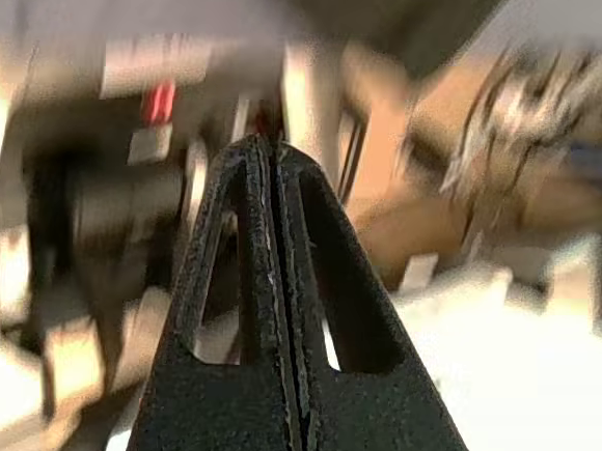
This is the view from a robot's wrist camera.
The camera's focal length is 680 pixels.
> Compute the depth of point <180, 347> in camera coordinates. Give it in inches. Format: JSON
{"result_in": 3.3}
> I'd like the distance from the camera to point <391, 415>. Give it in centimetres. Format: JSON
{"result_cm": 8.2}
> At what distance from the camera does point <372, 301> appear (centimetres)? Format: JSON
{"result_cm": 9.5}
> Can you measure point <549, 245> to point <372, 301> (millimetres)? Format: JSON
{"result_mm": 389}
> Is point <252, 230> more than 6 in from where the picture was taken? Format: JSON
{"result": false}
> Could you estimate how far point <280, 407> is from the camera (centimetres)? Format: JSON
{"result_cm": 8.0}
